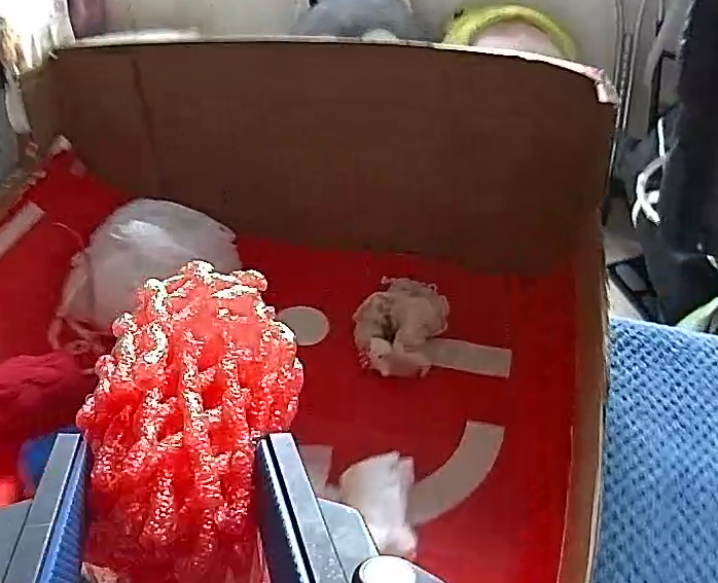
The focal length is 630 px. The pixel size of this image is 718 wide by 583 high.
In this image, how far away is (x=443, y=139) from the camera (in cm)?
35.1

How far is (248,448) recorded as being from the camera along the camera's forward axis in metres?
0.112

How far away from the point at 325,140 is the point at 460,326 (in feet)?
0.437

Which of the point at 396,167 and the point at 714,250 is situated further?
the point at 714,250

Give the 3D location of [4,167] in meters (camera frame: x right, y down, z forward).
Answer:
(-1.212, -0.448, 1.936)

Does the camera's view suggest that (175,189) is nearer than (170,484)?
No

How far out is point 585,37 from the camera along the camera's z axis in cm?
159.8

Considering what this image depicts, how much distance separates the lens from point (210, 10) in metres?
1.833

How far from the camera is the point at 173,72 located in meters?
0.366

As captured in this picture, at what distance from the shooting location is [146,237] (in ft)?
1.023

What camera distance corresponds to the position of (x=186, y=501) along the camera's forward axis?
100 millimetres

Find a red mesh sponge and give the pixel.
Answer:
(190, 429)

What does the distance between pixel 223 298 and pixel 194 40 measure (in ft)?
0.882

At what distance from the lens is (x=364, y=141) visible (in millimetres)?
365

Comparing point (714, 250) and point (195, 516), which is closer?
point (195, 516)

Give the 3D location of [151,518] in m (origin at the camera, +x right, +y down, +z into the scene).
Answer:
(-0.033, 0.038, 0.097)

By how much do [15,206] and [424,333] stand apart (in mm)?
274

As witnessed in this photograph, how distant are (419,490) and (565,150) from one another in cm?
19.3
